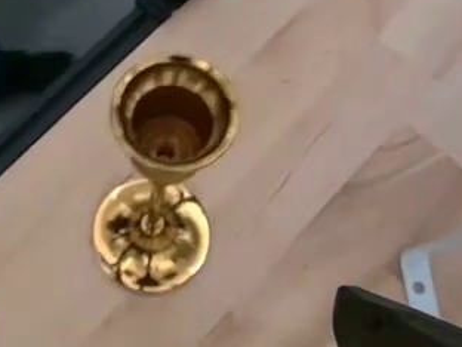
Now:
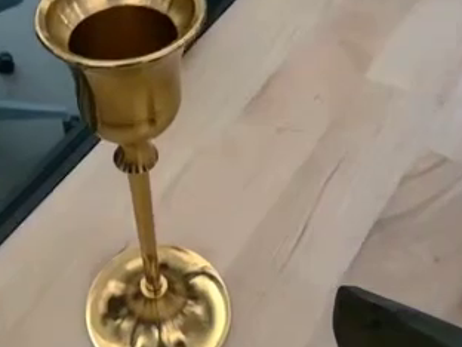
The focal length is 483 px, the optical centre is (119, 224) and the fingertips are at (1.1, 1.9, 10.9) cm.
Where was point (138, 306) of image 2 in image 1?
[135, 234]
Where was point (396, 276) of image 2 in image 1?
[344, 234]
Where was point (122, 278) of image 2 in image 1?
[129, 204]
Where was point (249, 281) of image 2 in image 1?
[228, 221]
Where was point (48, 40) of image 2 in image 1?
[118, 123]
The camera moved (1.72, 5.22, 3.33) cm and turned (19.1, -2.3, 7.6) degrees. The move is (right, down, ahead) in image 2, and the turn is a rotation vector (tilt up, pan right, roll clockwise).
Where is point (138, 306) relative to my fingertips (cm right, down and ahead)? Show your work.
In image 1: (135, 234)
Lens distortion: small
With the camera's turn undone = (135, 234) rotated by (-19.1, 2.3, -7.6) degrees = (169, 398)
Disparity in y = 398 − 306 = 92 px
Pixels from centre = 398 − 224 = 174 px
Depth = (focal length × move down − pixels from centre × move ahead) ÷ disparity = (483 × 5.22 − 174 × 3.33) ÷ 92 = (2521.26 − 579.42) ÷ 92 = 1941.84 ÷ 92 = 21.1 cm
Right of the camera = (x − centre x) × depth ÷ focal length = (138 − 119) × 21.1 ÷ 483 = 0.8 cm
Down from the camera = (y − centre y) × depth ÷ focal length = (306 − 224) × 21.1 ÷ 483 = 3.6 cm
From the fingertips = (right, down, depth) − fingertips = (0.8, 3.6, 21.1) − (1.1, 1.9, 10.9) = (-0.3, 1.7, 10.2) cm
Between the fingers? no
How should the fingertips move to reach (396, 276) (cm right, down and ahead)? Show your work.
In image 1: (344, 234)
Lens distortion: small
With the camera's turn undone = (344, 234) rotated by (-19.1, 2.3, -7.6) degrees = (392, 369)
Disparity in y = 369 − 276 = 93 px
Pixels from centre = 369 − 224 = 145 px
Depth = (focal length × move down − pixels from centre × move ahead) ÷ disparity = (483 × 5.22 − 145 × 3.33) ÷ 93 = (2521.26 − 482.85) ÷ 93 = 2038.41 ÷ 93 = 21.9 cm
Right of the camera = (x − centre x) × depth ÷ focal length = (396 − 119) × 21.9 ÷ 483 = 12.6 cm
Down from the camera = (y − centre y) × depth ÷ focal length = (276 − 224) × 21.9 ÷ 483 = 2.4 cm
From the fingertips = (right, down, depth) − fingertips = (12.6, 2.4, 21.9) − (1.1, 1.9, 10.9) = (11.5, 0.5, 11.0) cm
Between the fingers? no
